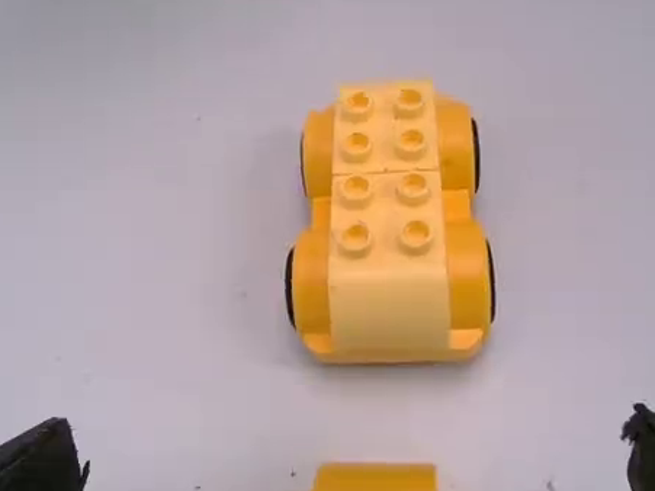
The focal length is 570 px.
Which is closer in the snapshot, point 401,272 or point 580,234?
point 401,272

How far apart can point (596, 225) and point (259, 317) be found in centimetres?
11.9

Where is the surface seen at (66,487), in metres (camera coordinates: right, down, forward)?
(-0.042, 0.039, 0.093)

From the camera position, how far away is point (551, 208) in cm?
19.5

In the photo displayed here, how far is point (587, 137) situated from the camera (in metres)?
0.208

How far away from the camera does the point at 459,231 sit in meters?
0.160

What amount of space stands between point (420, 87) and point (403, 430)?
106mm

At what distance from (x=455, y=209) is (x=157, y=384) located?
0.111 meters

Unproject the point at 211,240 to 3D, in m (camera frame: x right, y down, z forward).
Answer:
(-0.043, -0.002, 0.211)

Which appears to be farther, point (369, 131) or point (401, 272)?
point (369, 131)

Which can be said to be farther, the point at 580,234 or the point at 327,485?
the point at 580,234

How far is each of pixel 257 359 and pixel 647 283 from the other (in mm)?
127

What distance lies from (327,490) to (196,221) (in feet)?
0.376

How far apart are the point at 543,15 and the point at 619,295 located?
0.137 m

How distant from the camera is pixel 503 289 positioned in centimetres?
18.3

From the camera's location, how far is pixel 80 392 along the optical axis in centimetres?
18.8

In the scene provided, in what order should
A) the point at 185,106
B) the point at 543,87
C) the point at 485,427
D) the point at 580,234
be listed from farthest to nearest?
the point at 185,106, the point at 543,87, the point at 580,234, the point at 485,427

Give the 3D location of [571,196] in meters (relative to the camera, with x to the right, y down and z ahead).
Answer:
(0.086, -0.017, 0.196)

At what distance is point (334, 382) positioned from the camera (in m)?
0.176

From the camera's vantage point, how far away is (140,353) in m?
0.192

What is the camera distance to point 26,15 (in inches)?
11.99

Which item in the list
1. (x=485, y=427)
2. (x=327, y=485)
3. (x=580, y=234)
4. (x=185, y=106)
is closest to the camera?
(x=327, y=485)

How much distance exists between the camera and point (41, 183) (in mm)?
240
